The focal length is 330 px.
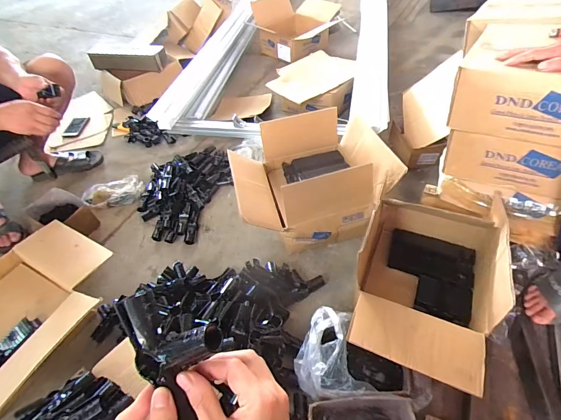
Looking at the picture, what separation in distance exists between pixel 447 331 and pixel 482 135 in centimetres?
42.7

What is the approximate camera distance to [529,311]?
0.80m

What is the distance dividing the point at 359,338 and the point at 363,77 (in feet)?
3.30

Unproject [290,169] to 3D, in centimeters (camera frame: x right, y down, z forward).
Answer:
(3.5, -13.5, 110.4)

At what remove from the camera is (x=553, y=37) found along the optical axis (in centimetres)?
70.1

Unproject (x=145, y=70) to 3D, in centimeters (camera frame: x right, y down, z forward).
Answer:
(-64.9, -67.3, 159.3)

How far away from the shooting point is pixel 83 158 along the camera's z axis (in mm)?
1403

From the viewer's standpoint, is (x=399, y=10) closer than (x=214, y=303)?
No

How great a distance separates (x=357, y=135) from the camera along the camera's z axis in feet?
3.51

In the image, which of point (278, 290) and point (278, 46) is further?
point (278, 46)

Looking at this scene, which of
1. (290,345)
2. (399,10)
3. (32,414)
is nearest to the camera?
(32,414)

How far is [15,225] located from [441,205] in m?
1.35

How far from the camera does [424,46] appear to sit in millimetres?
1944

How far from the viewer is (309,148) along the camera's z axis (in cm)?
115.8

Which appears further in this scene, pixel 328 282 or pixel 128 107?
pixel 128 107

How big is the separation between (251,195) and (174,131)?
0.55 meters

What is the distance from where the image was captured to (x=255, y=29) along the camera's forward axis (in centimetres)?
184.5

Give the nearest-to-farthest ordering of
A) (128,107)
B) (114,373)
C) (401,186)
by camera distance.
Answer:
(114,373), (401,186), (128,107)

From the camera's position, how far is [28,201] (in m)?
1.29

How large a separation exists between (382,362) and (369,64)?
3.735 feet

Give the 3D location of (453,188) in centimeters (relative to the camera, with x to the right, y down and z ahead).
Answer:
(46.0, -5.8, 88.1)

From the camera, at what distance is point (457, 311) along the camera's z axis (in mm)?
833

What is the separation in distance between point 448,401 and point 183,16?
7.146ft
